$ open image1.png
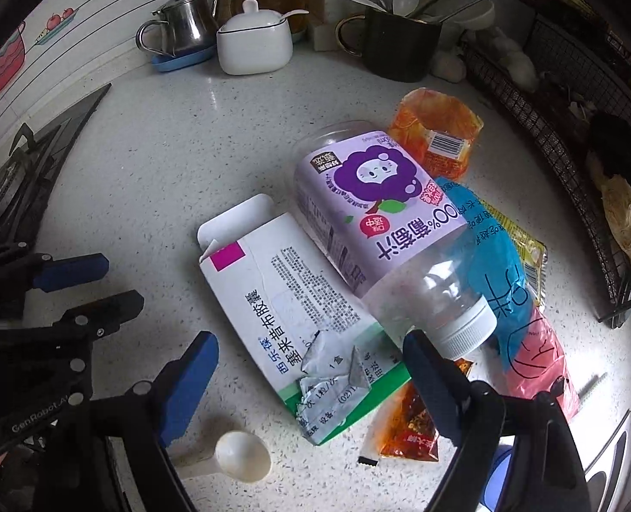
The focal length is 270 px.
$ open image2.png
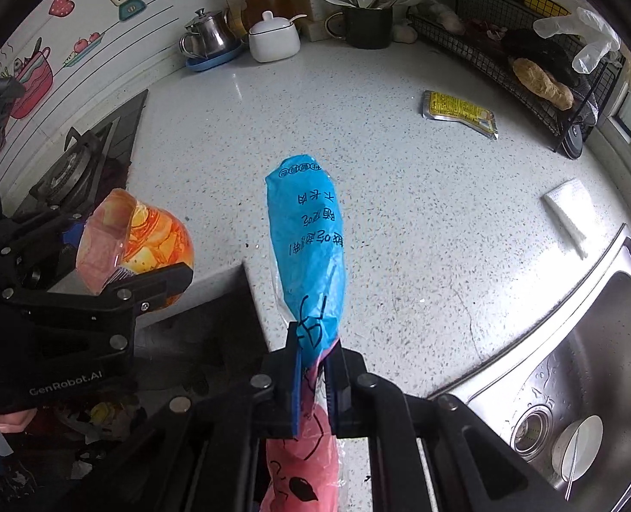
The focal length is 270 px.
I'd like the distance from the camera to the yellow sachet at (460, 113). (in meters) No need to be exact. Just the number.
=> 0.24
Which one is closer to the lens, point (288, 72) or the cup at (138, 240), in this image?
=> cup at (138, 240)
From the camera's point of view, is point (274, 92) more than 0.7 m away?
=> no
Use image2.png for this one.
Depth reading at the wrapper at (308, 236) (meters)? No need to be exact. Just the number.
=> 0.10
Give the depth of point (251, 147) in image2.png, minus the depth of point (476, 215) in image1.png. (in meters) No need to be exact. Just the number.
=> 0.13
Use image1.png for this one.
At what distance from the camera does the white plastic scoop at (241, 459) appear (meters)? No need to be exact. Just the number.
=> 0.10
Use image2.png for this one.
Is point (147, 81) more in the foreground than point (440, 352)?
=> no
